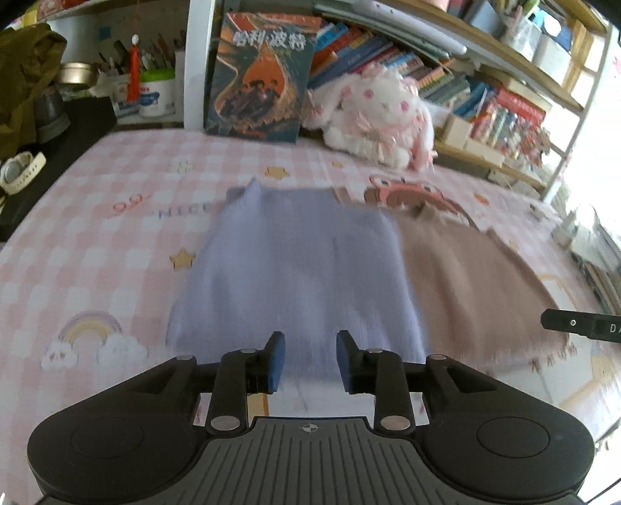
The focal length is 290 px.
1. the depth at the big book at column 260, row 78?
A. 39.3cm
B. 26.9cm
A
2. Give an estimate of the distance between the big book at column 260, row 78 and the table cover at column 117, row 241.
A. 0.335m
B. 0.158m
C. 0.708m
A
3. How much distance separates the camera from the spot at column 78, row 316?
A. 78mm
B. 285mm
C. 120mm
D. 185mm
D
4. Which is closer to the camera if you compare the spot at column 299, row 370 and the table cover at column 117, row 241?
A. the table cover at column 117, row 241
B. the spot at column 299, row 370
B
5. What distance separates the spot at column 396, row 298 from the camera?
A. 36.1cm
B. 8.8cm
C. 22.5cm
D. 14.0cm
C
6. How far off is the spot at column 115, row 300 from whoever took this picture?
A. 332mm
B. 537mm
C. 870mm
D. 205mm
D
